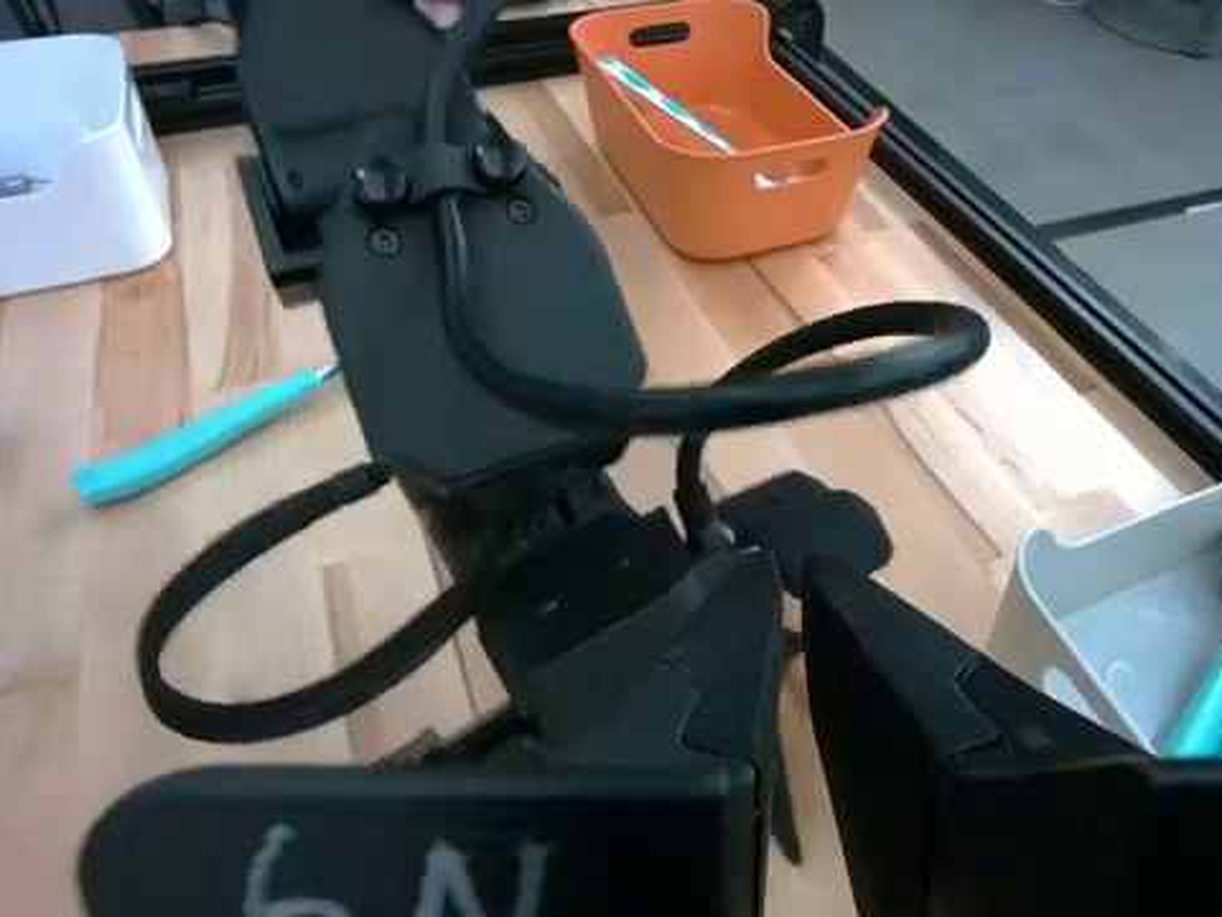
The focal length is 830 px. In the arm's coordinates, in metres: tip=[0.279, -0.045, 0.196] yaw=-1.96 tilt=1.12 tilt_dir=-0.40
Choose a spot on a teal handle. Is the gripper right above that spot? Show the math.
Teal handle: at (138, 469)
Where the gripper would land: below the picture
Error right in the picture ≈ -0.264 m
Error up in the picture ≈ 0.178 m
Picture right, in the arm's axes = (cos(yaw), sin(yaw)) = (cos(-1.96), sin(-1.96)) = (-0.379, -0.925)
Picture up, in the arm's axes = (-sin(yaw), cos(yaw)) = (0.925, -0.379)
Move = error right × picture right + error up × picture up = -0.264 × (-0.379, -0.925) + 0.178 × (0.925, -0.379) = (0.265, 0.177) m
Target = tip + move = (0.279, -0.045) + (0.265, 0.177) = (0.544, 0.132) m
Distance to move = √(0.265² + 0.177²) = 0.319 m
Lined up (within 0.02 m)? 0.319 ≥ 0.02, so no
